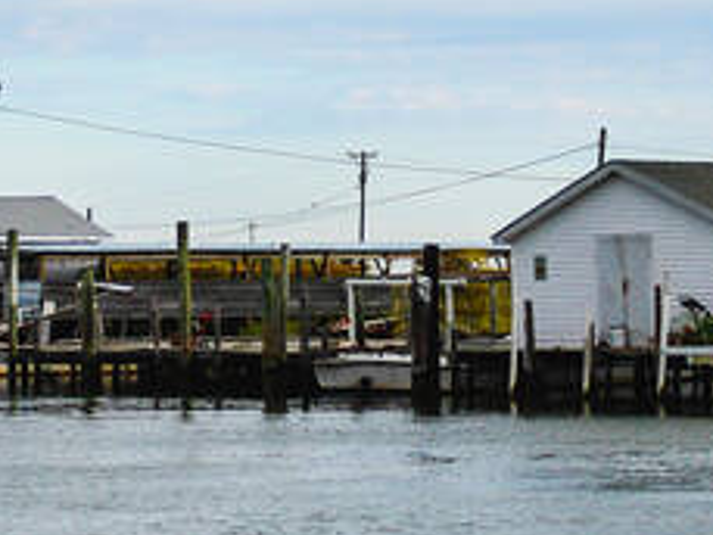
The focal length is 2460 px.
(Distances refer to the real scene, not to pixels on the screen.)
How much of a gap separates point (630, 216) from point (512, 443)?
38.0 feet

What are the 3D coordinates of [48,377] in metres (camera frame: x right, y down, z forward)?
(-9.82, 3.52, 78.08)

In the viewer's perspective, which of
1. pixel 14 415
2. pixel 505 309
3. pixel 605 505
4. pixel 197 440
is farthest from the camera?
pixel 505 309

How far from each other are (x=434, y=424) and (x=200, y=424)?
615 centimetres

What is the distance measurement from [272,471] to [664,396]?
1367 centimetres

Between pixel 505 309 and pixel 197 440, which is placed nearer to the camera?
pixel 197 440

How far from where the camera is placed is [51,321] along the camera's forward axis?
79418mm

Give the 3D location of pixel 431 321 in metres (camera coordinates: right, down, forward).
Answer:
(1.70, 1.24, 56.21)

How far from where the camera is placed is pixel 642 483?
40.2 m

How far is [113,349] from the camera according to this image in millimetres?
70885

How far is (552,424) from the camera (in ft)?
178

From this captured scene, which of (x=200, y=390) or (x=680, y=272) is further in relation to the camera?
(x=200, y=390)

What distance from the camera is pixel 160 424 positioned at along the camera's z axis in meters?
58.2

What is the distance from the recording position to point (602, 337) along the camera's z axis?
59.7 meters

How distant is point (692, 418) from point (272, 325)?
11.0 metres

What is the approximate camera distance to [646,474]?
137 feet

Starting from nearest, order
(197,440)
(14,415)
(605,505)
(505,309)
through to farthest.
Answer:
1. (605,505)
2. (197,440)
3. (14,415)
4. (505,309)

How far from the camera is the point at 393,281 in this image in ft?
231

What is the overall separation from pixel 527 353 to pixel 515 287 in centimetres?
427

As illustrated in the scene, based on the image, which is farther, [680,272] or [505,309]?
[505,309]

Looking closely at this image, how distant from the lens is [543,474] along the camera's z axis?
42226mm

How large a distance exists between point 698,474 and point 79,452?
13955mm

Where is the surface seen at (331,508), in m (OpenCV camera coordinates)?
(-0.38, 3.66, 37.34)
